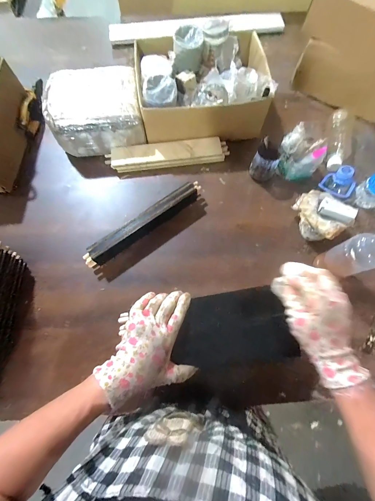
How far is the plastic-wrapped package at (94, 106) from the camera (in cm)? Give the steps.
Opposite edges: (42, 112), (140, 113)
True size: about 25.9 cm
Size in the image = sqrt((140 - 42)^2 + (113 - 112)^2) = 98 px
Focal length: about 230 px
Distance = focal length * true size / size in the image = 230 * 25.9 / 98 = 60.8 cm
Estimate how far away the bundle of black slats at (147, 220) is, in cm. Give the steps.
Opposite edges: (85, 263), (197, 189)
True size: about 31.5 cm
Size in the image = sqrt((197 - 85)^2 + (263 - 189)^2) = 134 px
Distance = focal length * true size / size in the image = 230 * 31.5 / 134 = 54.1 cm
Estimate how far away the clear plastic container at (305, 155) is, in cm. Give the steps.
Opposite edges: (301, 121), (301, 180)
True size: about 14.2 cm
Size in the image = 180 - 121 = 59 px
Distance = focal length * true size / size in the image = 230 * 14.2 / 59 = 55.4 cm
